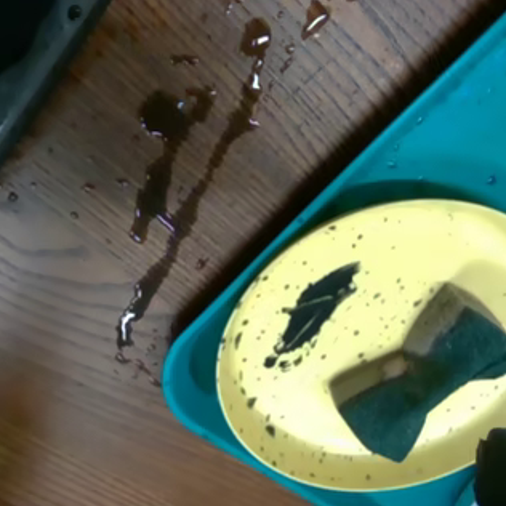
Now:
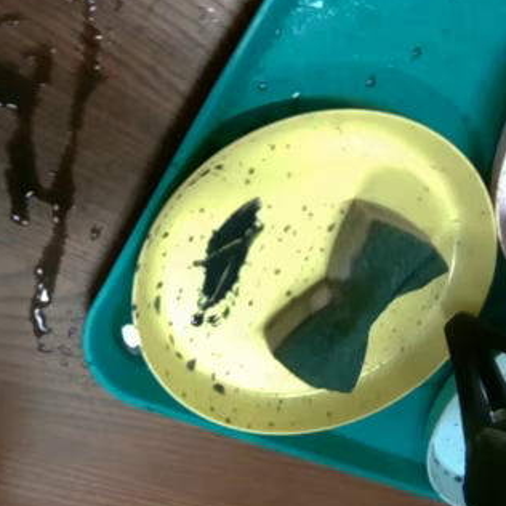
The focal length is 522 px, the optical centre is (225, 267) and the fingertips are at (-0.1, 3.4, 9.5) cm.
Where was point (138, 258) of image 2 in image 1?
[241, 296]
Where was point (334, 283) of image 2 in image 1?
[410, 356]
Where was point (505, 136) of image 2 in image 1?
out of view
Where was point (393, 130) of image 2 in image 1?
[500, 227]
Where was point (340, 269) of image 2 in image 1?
[419, 344]
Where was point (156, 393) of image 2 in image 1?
[217, 423]
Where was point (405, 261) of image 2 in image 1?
[488, 351]
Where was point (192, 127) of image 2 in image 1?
[326, 189]
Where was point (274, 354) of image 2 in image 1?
[339, 411]
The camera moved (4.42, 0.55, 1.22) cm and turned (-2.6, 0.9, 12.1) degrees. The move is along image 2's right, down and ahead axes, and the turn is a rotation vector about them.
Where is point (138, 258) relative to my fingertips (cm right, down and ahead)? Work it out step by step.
In image 1: (241, 296)
Lens distortion: small
Corrected for the turn = (241, 296) rotated by (2.6, -0.9, -12.1) degrees = (236, 269)
Shift in x = 236 - 138 = 98 px
Pixels from centre = 236 - 225 = 11 px
Depth = (focal length · move right - pixels from centre · move ahead) / shift = (522 · 4.42 - 11 · 1.22) / 98 = (2307.24 - 13.42) / 98 = 2293.82 / 98 = 23.4 cm
Right of the camera = (x - centre x) · depth / focal length = (138 - 225) · 23.4 / 522 = -3.9 cm
Down from the camera = (y - centre y) · depth / focal length = (258 - 267) · 23.4 / 522 = -0.4 cm
Offset = (right, down, depth) - fingertips = (-3.9, -0.4, 23.4) - (-0.1, 3.4, 9.5) = (-3.8, -3.8, 13.9) cm
Would closing now pinch that exact spot? no
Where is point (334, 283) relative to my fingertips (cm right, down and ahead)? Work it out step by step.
In image 1: (410, 356)
Lens distortion: small
Corrected for the turn = (410, 356) rotated by (2.6, -0.9, -12.1) degrees = (412, 292)
Shift in x = 412 - 334 = 78 px
Pixels from centre = 412 - 225 = 187 px
Depth = (focal length · move right - pixels from centre · move ahead) / shift = (522 · 4.42 - 187 · 1.22) / 78 = (2307.24 - 228.14) / 78 = 2079.1 / 78 = 26.7 cm
Right of the camera = (x - centre x) · depth / focal length = (334 - 225) · 26.7 / 522 = 5.6 cm
Down from the camera = (y - centre y) · depth / focal length = (283 - 267) · 26.7 / 522 = 0.8 cm
Offset = (right, down, depth) - fingertips = (5.6, 0.8, 26.7) - (-0.1, 3.4, 9.5) = (5.7, -2.6, 17.2) cm
Would closing now pinch that exact spot? no
